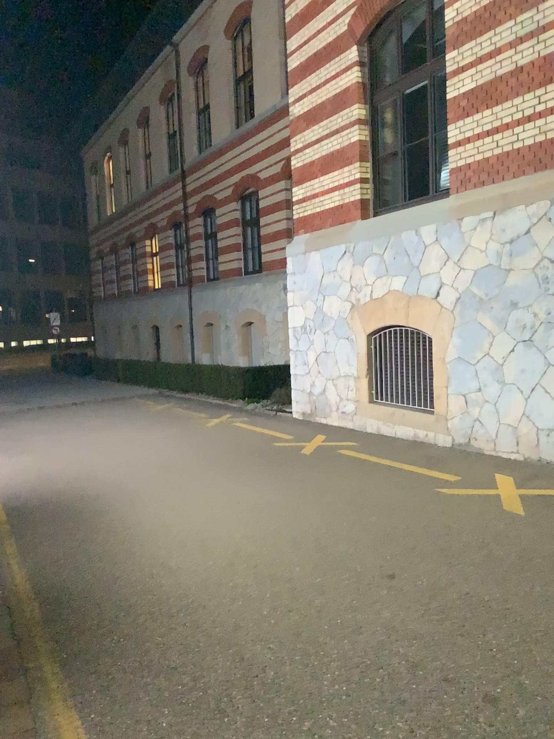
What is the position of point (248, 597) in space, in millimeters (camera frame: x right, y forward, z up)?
(-166, 3670, -1413)

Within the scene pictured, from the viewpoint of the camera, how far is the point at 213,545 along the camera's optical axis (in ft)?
15.0

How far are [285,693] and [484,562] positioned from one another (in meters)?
1.75

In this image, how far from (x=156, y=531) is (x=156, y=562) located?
0.65 meters

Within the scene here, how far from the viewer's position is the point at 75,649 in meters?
3.22

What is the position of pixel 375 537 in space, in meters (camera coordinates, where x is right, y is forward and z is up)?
(0.73, 4.49, -1.29)

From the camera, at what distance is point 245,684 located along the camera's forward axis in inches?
110

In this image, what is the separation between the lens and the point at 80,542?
4.72m

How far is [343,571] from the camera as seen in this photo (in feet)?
12.9

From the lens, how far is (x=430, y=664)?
9.27ft

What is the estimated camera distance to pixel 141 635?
130 inches

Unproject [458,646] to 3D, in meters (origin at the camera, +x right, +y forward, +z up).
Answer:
(0.88, 2.95, -1.37)

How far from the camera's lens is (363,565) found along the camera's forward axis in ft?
13.1

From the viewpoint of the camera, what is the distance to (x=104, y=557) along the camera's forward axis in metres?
4.43
